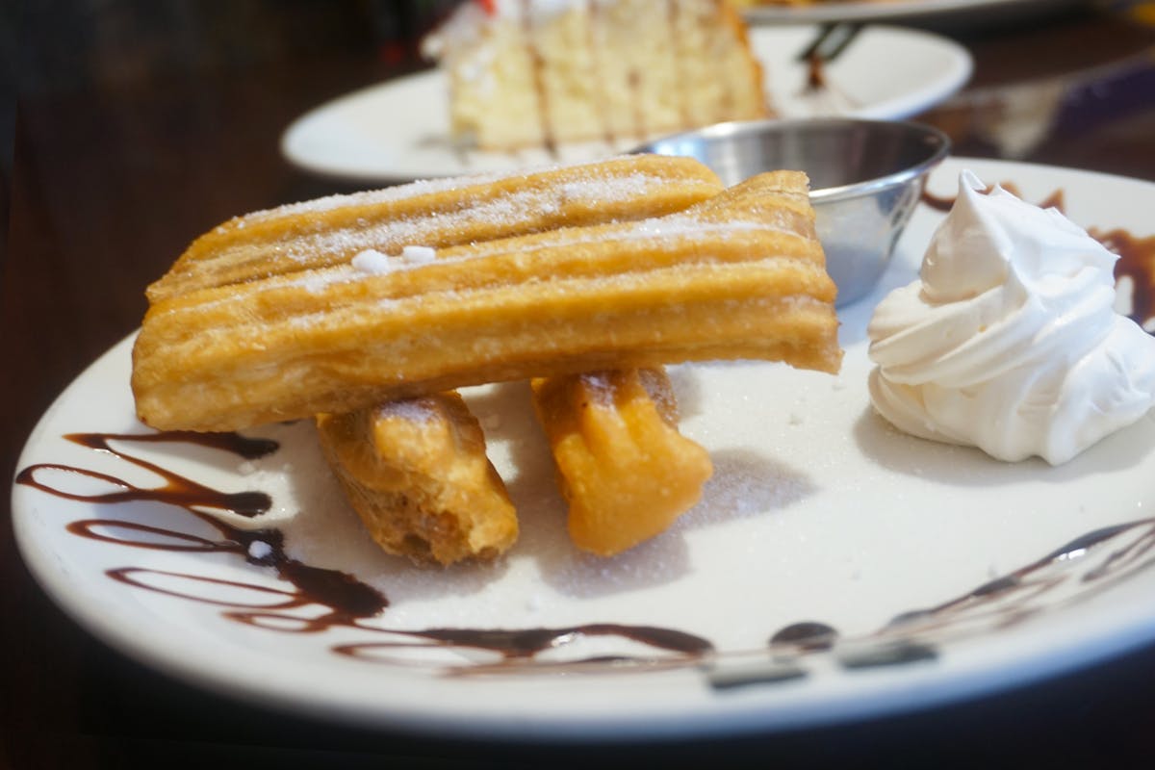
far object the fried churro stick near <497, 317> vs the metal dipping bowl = the metal dipping bowl
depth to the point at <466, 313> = 10 inches
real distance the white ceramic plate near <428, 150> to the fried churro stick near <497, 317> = 9 inches
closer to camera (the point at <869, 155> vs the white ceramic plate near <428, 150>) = the point at <869, 155>
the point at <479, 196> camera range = 11 inches
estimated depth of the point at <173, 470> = 11 inches
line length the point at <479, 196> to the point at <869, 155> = 4 inches
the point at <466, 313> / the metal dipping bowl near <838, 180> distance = 5 inches
